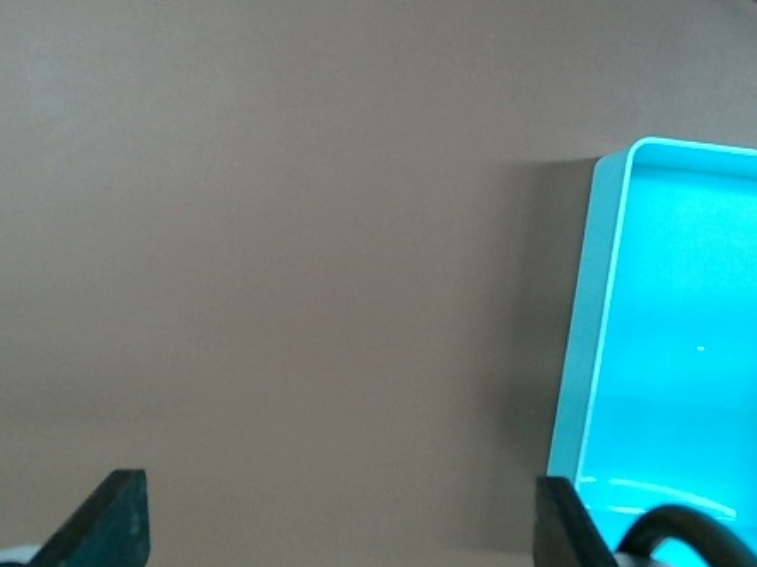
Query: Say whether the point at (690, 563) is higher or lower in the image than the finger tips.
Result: lower
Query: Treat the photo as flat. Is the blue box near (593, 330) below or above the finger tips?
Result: above
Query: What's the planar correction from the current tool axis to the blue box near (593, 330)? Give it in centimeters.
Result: 15.5 cm right and 3.2 cm down
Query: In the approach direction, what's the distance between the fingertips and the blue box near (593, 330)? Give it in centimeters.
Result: 29.1 cm
